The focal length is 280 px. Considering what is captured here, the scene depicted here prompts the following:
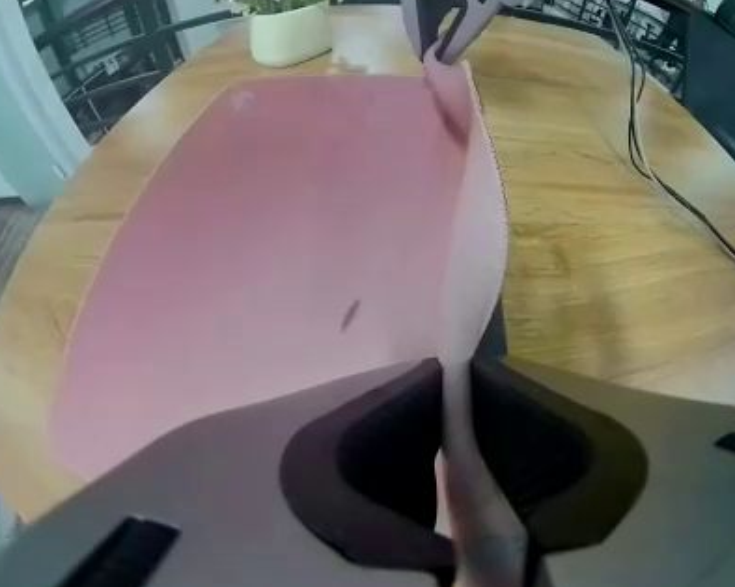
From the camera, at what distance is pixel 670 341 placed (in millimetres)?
129

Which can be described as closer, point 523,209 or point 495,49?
point 523,209

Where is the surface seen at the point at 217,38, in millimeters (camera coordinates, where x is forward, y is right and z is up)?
(472, -388, 531)

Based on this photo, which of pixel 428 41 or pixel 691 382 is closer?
pixel 691 382

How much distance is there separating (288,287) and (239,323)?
3.8 cm

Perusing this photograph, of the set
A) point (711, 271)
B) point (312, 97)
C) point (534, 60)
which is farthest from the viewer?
point (534, 60)

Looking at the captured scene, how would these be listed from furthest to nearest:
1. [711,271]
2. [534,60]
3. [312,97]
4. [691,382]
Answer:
[534,60] → [312,97] → [711,271] → [691,382]

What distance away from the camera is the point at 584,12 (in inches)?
84.25

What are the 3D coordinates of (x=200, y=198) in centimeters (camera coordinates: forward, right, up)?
(22.3, -14.2, 7.1)

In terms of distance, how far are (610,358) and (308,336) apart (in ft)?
0.605

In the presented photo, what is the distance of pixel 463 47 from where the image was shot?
0.625 ft

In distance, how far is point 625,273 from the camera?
15.5 cm

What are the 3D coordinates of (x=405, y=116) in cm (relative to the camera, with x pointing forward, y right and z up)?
(24.5, 3.0, 17.5)

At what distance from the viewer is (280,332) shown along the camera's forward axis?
0.176 metres

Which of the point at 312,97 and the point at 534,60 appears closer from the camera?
the point at 312,97

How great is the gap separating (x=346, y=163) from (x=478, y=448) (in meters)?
0.215

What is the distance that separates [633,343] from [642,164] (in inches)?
9.29

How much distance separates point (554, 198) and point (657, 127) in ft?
1.024

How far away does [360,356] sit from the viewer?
16.2cm

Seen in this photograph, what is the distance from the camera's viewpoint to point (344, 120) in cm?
25.2

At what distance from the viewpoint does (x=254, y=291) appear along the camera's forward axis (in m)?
0.185

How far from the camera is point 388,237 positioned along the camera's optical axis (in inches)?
7.23

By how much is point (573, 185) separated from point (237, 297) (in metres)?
0.285
